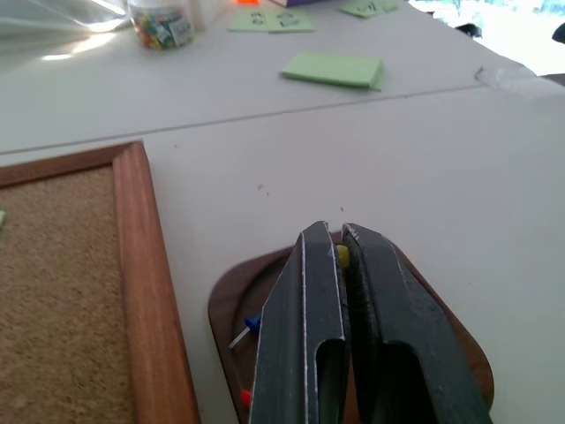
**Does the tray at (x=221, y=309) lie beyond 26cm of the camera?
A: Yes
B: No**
B

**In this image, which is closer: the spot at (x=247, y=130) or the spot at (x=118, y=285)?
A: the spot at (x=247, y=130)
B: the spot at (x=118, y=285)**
B

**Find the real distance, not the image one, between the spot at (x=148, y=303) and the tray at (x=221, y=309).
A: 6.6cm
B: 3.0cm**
B

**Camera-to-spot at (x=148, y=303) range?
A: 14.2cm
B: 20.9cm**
A

